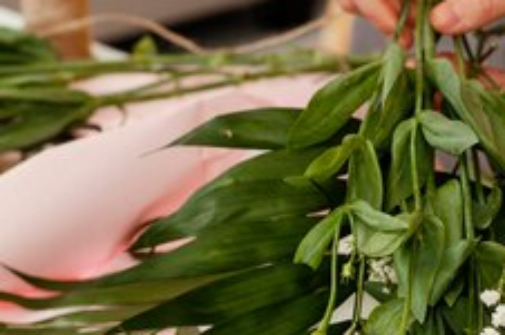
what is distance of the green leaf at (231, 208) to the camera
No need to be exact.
Roughly 1200 mm.
